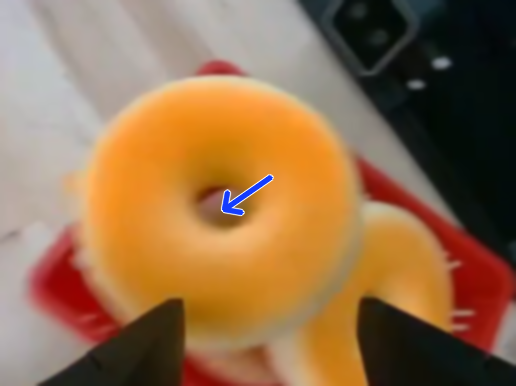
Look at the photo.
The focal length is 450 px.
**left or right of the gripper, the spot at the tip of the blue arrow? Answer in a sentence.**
Measured against the claw, the spot at the tip of the blue arrow lies left.

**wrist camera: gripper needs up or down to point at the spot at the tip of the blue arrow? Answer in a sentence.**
In the gripper's camera frame, the direction toward the spot at the tip of the blue arrow is up.

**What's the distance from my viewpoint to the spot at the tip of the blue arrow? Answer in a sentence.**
Judging by eye, the spot at the tip of the blue arrow is 12.9 cm from the camera.

